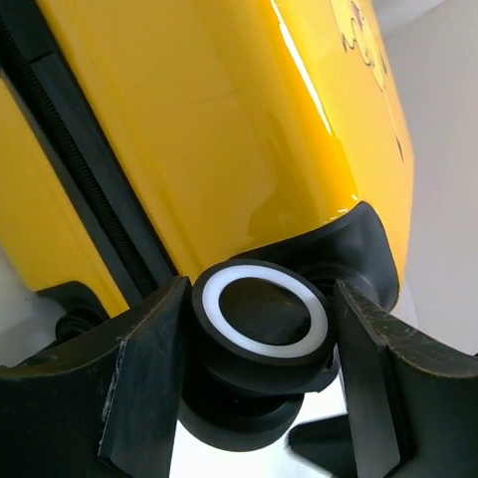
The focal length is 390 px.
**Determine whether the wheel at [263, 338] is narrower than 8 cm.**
yes

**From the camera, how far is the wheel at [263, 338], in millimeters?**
123 mm

